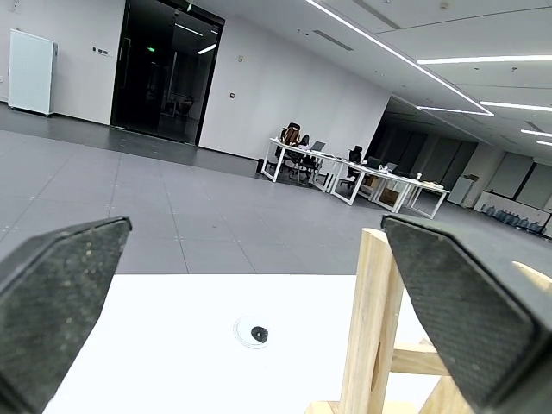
Query: How far does the upright leg at (x=371, y=319) lie from the point of view of this shot? Tell me briefly.
Result: The depth is 0.201 m.
Query: How far does the surface at (x=423, y=362) lie from the point of view of this shot? Tell me briefly.
Result: The depth is 0.219 m.
Query: How far does the surface at (x=459, y=272) lie from the point of view of this shot? Tell me briefly.
Result: The depth is 0.061 m.
